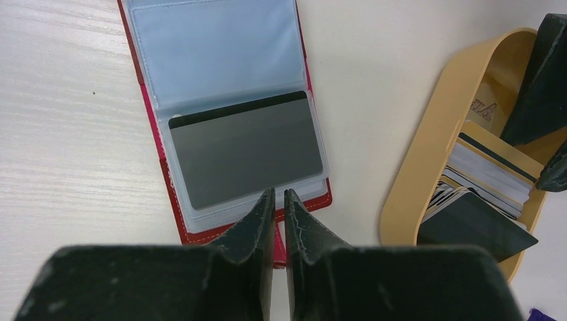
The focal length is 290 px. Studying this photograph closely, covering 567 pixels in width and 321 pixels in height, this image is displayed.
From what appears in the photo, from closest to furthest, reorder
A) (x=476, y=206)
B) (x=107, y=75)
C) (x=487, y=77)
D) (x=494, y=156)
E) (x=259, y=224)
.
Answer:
(x=259, y=224) < (x=107, y=75) < (x=476, y=206) < (x=494, y=156) < (x=487, y=77)

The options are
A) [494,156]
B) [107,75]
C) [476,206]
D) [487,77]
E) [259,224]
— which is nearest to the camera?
[259,224]

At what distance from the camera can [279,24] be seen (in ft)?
0.59

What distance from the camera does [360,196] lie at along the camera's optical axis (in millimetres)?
214

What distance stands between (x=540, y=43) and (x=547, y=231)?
0.662 feet

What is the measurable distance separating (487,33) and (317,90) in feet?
0.54

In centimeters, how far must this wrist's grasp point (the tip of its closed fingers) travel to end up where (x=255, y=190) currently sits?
3.2

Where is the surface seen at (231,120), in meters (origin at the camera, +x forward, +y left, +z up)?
(0.171, 0.030, 0.024)

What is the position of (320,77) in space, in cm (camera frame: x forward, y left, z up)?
(19.8, -2.6, 5.8)

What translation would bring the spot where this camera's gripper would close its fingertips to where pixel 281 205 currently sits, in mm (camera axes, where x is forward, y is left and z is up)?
(38, -1, -12)

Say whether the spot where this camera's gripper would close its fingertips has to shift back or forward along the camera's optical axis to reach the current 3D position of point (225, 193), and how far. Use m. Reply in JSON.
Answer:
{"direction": "forward", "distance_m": 0.023}

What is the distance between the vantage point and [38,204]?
0.16m

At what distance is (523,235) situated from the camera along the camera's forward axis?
0.20 m

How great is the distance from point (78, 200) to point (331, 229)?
0.16 m

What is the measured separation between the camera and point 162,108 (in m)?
0.17

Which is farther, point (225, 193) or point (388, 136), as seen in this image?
point (388, 136)

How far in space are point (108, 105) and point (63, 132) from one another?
2.7cm

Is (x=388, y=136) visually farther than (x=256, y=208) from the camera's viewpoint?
Yes

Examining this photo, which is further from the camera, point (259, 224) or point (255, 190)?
point (255, 190)

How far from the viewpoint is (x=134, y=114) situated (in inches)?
6.53

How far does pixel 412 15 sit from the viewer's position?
0.22 metres

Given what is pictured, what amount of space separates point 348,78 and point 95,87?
0.516 feet

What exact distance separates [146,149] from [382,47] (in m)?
0.18

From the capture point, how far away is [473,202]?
18.0 centimetres

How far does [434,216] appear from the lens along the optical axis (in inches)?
7.24

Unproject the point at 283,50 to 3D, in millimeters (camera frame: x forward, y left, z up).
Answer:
(181, -1, 70)

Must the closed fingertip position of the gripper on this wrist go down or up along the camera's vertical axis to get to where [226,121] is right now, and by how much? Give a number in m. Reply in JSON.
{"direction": "up", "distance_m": 0.040}
